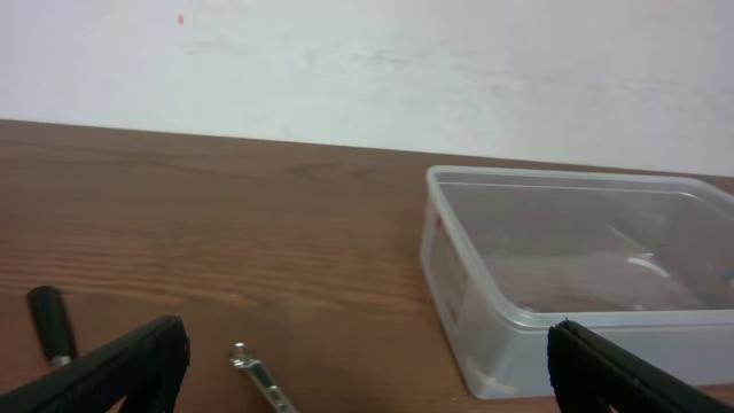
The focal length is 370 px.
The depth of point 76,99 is fifty-five centimetres.
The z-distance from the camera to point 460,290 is twenty-seven centimetres.
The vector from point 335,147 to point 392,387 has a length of forty-two centimetres.
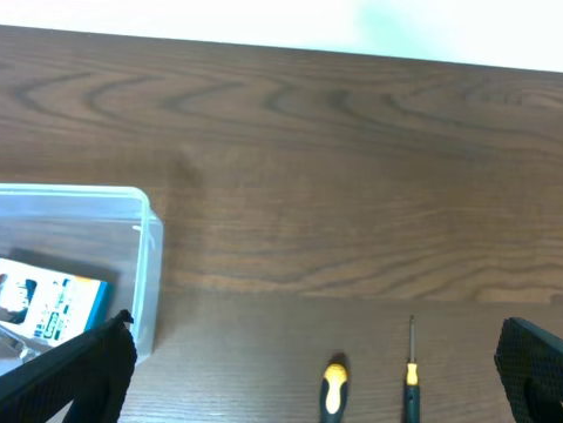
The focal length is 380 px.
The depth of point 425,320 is forty-six centimetres.
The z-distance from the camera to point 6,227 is forty-nine centimetres.
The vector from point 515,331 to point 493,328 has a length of forty-four centimetres.
